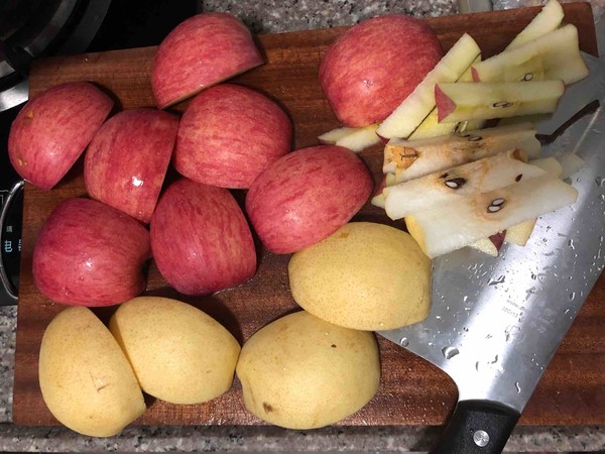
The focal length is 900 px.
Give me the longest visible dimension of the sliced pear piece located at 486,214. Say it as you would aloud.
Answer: ten centimetres
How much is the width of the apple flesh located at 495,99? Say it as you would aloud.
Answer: two centimetres
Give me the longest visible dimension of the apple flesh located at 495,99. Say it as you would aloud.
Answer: eight centimetres
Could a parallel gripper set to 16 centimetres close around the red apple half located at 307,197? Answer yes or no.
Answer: yes
